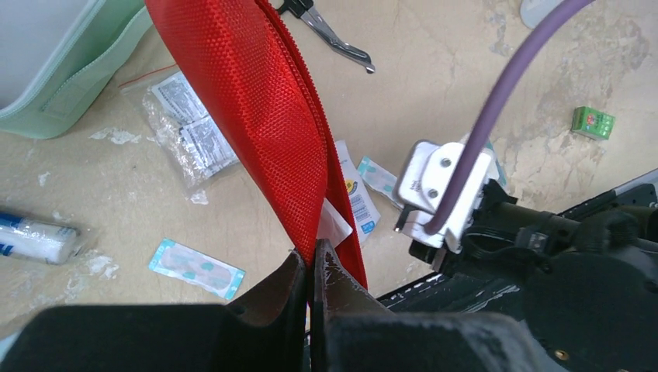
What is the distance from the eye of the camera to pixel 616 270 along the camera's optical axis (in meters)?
0.134

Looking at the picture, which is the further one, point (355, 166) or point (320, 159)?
point (355, 166)

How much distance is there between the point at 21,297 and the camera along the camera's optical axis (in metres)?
0.297

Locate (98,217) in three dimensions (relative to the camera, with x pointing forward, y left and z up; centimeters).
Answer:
(31.1, 22.2, -2.7)

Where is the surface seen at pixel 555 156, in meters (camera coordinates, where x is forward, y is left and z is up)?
(0.471, -0.315, 0.046)

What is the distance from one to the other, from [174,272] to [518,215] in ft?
1.027

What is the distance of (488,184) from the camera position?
0.767 ft

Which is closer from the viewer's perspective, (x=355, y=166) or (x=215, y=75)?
(x=215, y=75)

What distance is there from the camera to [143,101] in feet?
1.040

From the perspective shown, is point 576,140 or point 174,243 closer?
point 174,243

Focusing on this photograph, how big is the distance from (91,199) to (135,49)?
0.148 m

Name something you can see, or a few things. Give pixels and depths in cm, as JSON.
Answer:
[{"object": "red fabric", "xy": [256, 117], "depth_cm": 9.4}, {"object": "gauze roll", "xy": [36, 236], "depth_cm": 27.6}, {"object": "plaster", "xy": [198, 266], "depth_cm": 33.8}]

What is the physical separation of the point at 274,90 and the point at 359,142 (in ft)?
0.960

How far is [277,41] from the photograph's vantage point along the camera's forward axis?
0.097 meters

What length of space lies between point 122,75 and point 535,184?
1.687 feet

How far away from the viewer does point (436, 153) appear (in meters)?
0.193

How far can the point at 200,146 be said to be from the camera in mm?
322

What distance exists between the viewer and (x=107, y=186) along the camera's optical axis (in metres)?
0.312
